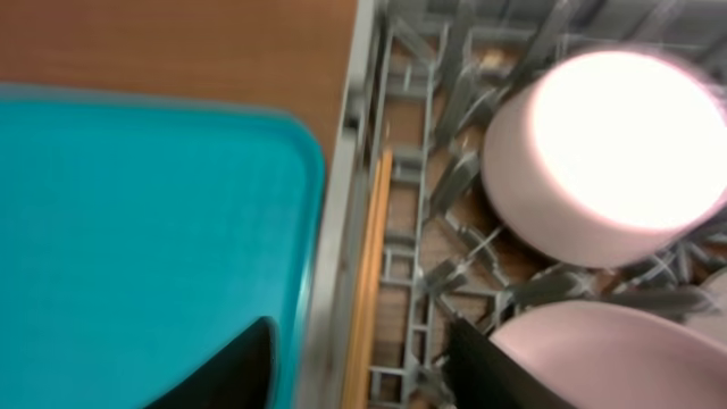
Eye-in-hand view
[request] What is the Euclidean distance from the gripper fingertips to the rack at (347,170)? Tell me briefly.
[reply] Something like 3.4 inches.
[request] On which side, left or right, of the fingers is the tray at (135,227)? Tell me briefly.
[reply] Easy: left.
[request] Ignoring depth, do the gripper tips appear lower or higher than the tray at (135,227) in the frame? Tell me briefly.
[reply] The gripper tips are lower in the frame.
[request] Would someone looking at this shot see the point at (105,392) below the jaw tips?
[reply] Yes.
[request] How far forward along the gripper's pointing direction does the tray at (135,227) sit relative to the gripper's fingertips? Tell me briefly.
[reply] The tray at (135,227): 6.3 inches.
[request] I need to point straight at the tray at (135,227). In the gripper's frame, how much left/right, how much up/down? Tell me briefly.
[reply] It's 6.4 inches to the left and 2.2 inches down.
